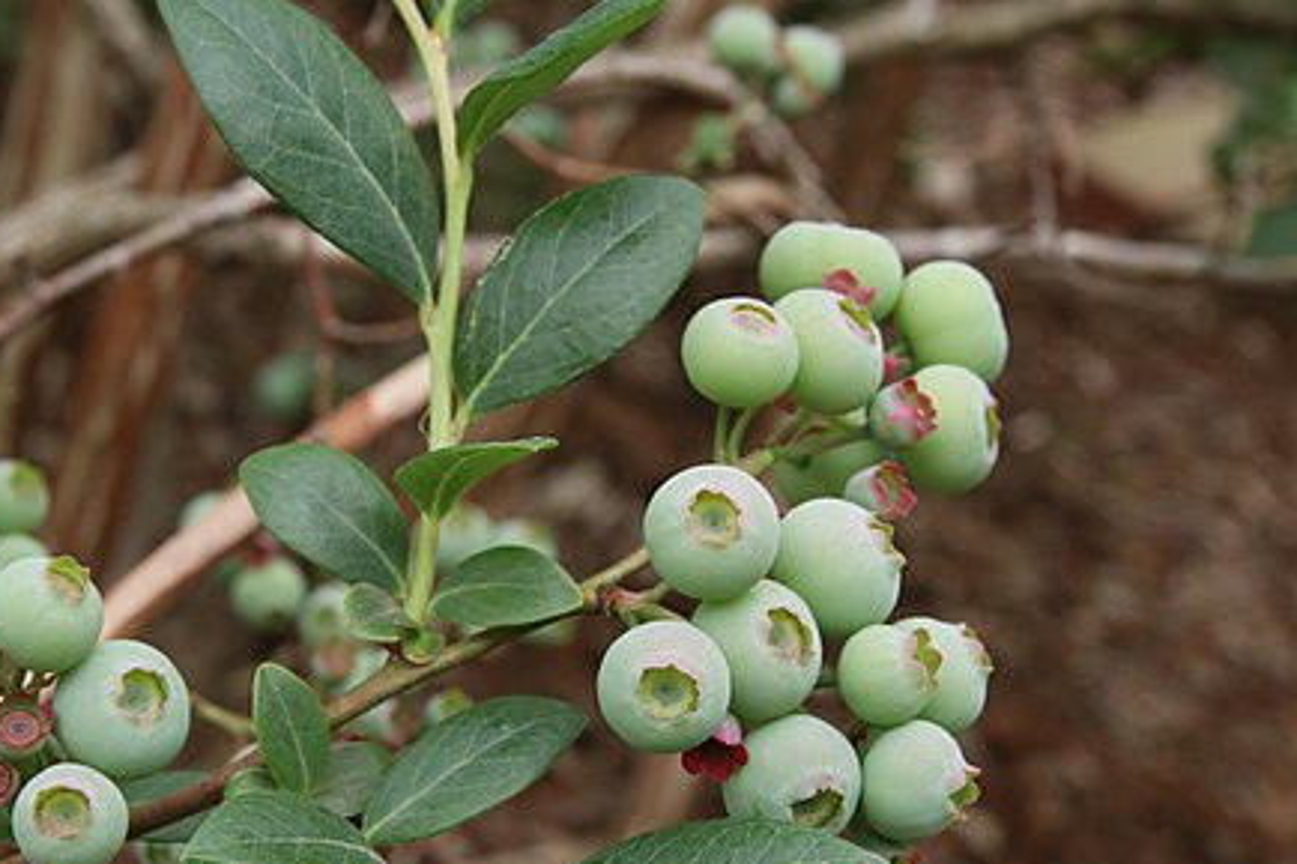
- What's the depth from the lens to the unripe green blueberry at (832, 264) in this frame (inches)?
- about 11.9 in
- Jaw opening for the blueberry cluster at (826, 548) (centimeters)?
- about 3.2 cm
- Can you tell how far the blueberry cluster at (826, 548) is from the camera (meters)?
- about 0.281 m
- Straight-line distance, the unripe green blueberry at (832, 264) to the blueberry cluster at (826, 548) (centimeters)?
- about 3.6 cm
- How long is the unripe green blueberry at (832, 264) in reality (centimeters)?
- about 1.4 cm
